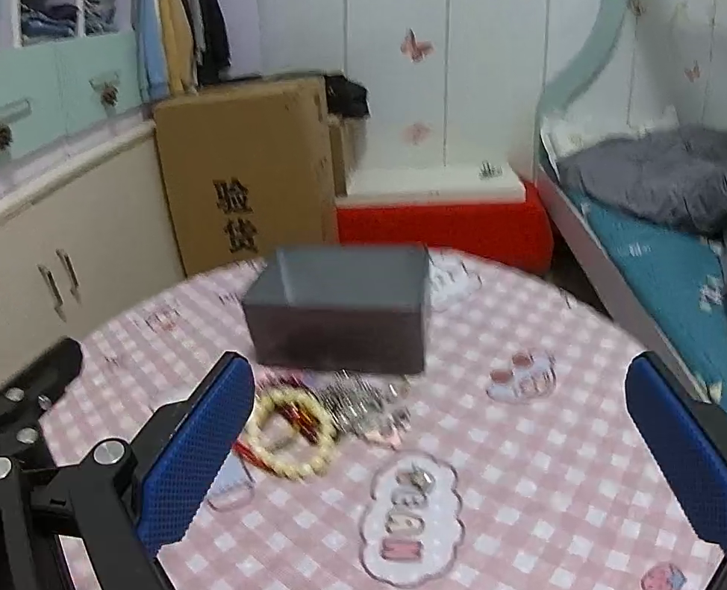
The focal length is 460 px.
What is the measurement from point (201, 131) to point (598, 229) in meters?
1.112

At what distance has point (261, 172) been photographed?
115.3 centimetres

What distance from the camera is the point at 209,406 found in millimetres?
95

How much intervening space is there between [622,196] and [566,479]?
1.196m

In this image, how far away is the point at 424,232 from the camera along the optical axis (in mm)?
1570

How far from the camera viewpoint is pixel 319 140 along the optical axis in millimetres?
1253

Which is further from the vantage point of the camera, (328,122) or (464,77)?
(464,77)

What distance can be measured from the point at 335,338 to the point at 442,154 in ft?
5.173

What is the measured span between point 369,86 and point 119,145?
101.7 centimetres

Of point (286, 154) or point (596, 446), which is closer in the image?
point (596, 446)

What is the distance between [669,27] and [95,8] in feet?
6.823

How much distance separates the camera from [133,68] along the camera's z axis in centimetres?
111.3

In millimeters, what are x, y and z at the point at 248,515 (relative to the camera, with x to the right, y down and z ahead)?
(-76, 140, 261)

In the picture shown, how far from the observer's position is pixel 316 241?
126.6 centimetres

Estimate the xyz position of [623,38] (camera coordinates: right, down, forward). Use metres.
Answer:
(1.009, -1.001, 1.400)

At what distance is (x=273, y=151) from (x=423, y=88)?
0.815 m

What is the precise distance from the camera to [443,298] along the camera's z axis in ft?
1.442

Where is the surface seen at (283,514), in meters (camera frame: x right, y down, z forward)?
(-0.054, 0.137, 0.262)

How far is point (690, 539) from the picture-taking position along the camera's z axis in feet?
0.632

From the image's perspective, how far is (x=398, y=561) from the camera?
228 millimetres

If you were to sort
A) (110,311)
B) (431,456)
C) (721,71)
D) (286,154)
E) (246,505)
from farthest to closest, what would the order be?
(721,71) → (286,154) → (110,311) → (431,456) → (246,505)

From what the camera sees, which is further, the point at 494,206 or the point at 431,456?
the point at 494,206

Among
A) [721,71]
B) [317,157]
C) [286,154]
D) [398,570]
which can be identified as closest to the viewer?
[398,570]
